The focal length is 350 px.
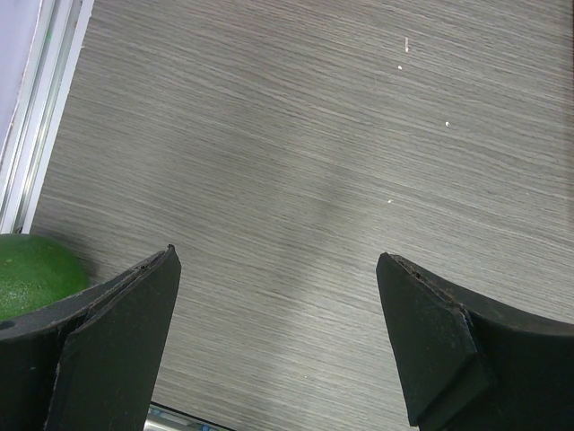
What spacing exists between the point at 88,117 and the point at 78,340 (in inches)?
9.92

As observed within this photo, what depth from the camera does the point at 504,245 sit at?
268mm

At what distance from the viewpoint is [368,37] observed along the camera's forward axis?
26.4 centimetres

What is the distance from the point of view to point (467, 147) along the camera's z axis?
0.871ft

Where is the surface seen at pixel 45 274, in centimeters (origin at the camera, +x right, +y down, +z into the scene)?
(-16.1, 3.8, 23.1)

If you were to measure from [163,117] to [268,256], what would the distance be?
5.32 inches

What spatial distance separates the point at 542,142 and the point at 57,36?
0.40 metres

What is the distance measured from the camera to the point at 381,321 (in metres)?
0.27

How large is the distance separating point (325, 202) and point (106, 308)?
0.20 metres

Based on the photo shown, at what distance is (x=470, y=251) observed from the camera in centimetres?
26.9

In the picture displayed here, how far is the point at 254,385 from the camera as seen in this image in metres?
0.28

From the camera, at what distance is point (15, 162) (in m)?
0.29

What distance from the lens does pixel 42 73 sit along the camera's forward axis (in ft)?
0.96

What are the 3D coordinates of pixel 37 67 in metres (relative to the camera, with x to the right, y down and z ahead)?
(-0.212, -0.127, 0.295)
